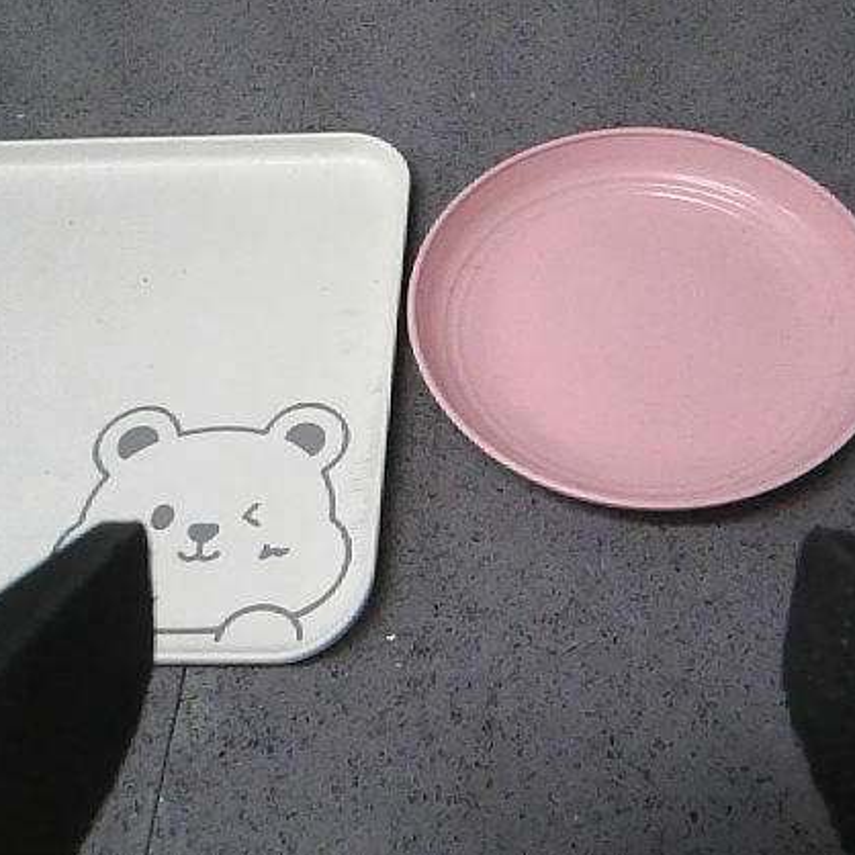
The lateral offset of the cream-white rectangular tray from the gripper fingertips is 17.5 centimeters to the left.
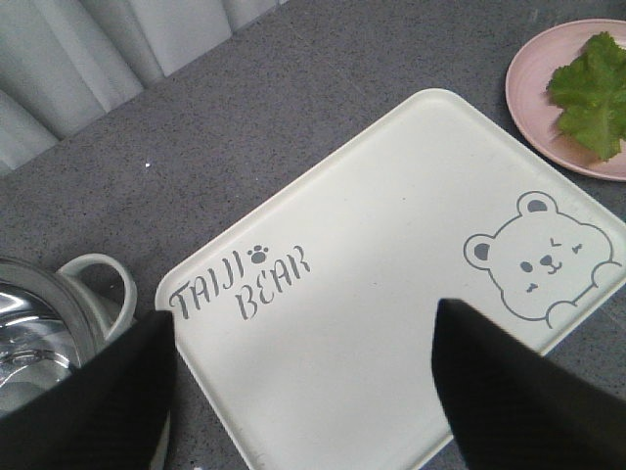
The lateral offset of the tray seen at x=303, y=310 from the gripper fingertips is 0.6 centimeters to the right.
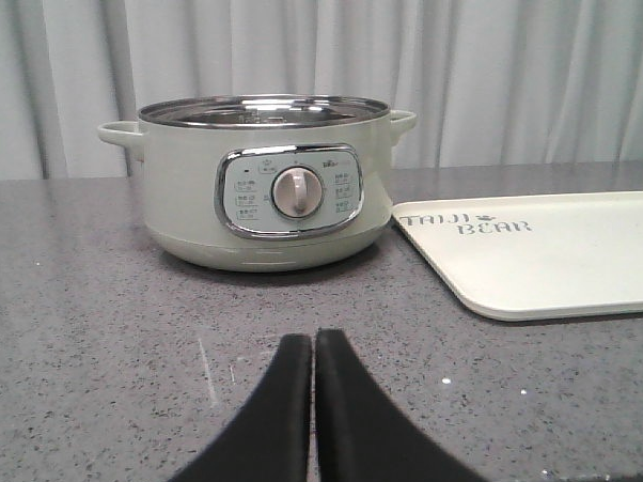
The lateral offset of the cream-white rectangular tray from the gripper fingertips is 23.4 centimeters to the right.
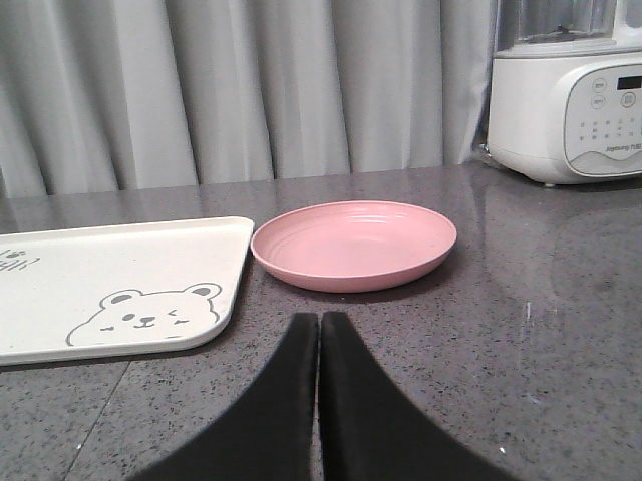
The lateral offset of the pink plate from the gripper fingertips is 4.2 centimeters to the right.
